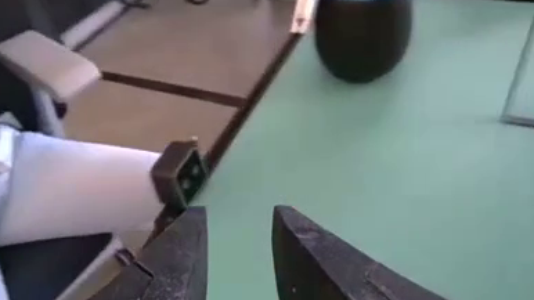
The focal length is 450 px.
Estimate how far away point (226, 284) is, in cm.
35.4
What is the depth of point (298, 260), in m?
0.086
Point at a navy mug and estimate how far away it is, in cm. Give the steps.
Location: (364, 8)
Opposite edges: (316, 22), (411, 25)
Span in the image = √((411 - 316)² + (25 - 22)²) = 95 px
Actual span ≈ 9.7 cm
Depth = focal length × actual span / span in the image = 450 × 9.7 / 95 = 45.9 cm
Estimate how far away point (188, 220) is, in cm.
9.5
